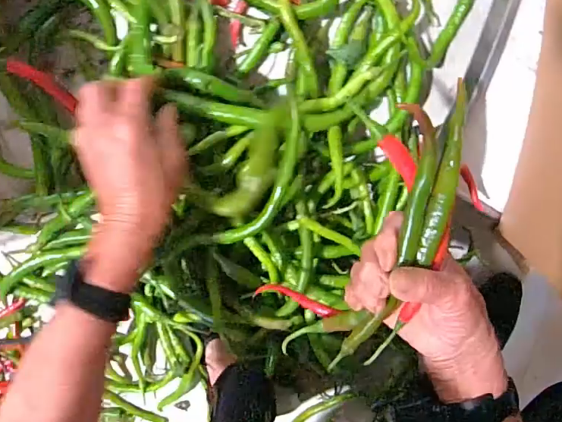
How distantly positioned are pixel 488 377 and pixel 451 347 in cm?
4.4

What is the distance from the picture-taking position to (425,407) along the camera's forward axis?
35.0 centimetres

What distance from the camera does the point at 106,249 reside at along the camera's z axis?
322 millimetres

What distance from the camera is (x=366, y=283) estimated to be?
12.43 inches

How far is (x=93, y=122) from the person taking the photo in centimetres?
35.3

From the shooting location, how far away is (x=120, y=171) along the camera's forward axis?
33.2cm

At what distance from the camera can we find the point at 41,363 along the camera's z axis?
0.28 metres

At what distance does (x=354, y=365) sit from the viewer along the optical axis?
23.99 inches

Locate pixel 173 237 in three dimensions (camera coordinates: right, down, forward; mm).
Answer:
(-100, 25, 428)

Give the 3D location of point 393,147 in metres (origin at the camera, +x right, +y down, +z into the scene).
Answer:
(0.077, -0.041, 0.305)

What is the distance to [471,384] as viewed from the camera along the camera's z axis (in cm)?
33.1

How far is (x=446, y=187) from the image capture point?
11.85 inches

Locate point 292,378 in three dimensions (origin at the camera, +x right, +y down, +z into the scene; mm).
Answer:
(23, 221, 595)
